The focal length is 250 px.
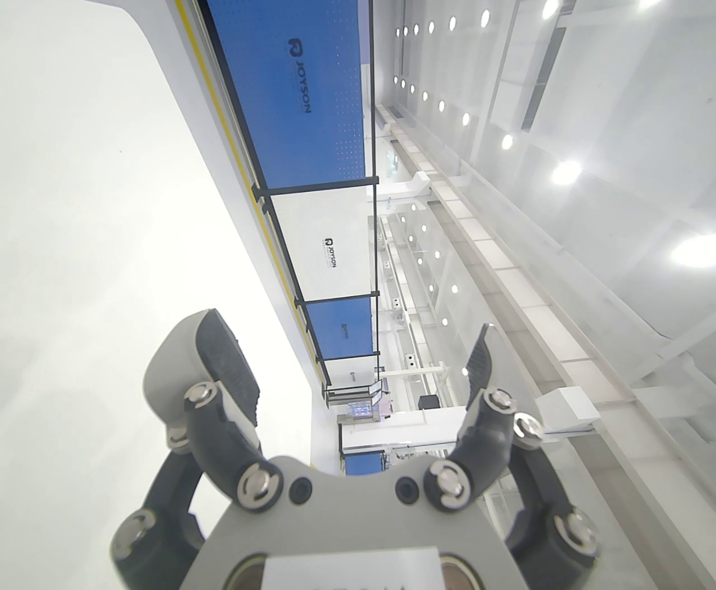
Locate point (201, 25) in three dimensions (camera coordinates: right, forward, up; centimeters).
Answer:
(-75.9, 128.8, 140.3)

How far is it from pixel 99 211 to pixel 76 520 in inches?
8.70

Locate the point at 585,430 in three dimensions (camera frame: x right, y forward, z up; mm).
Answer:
(2202, 2300, -1233)

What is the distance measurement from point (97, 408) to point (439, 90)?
6548 millimetres

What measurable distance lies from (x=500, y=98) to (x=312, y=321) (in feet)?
13.269

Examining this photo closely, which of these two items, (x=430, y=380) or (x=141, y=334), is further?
(x=430, y=380)

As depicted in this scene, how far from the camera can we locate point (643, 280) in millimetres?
2224

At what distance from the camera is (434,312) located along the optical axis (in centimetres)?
517.9

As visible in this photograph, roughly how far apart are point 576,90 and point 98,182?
399.2cm

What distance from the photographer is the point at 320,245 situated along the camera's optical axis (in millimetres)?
1978

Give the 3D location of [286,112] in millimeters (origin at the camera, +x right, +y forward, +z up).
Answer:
(-348, 1400, 1041)

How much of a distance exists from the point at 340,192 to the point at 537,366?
3.120 m

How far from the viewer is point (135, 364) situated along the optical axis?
8.69 inches

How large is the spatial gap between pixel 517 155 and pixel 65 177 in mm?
4430

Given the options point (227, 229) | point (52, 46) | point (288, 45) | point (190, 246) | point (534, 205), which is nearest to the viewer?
point (52, 46)

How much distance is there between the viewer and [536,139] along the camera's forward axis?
3.044 m

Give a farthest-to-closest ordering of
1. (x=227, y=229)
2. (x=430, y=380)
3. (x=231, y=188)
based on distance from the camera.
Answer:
(x=430, y=380)
(x=231, y=188)
(x=227, y=229)

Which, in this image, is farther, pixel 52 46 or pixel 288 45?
pixel 288 45

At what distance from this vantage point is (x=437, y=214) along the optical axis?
507.1 centimetres

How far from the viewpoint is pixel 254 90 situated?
4.471 ft

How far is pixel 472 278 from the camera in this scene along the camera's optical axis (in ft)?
13.531

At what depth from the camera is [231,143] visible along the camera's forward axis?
1633 mm

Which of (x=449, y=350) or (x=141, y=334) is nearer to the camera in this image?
(x=141, y=334)
